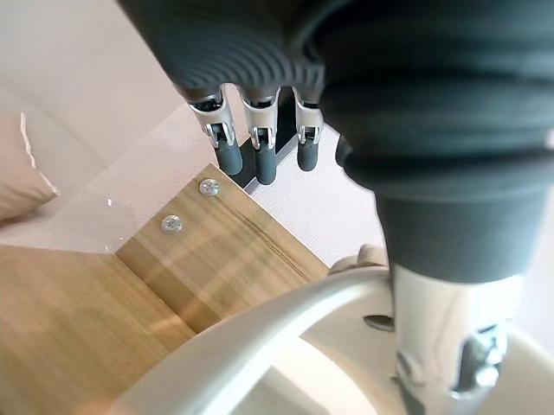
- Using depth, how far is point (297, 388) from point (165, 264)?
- 9.8 cm
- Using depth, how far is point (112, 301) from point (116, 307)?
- 0.3 cm
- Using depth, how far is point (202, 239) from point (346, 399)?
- 11.5 cm
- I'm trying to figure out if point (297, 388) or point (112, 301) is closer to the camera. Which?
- Point (112, 301)
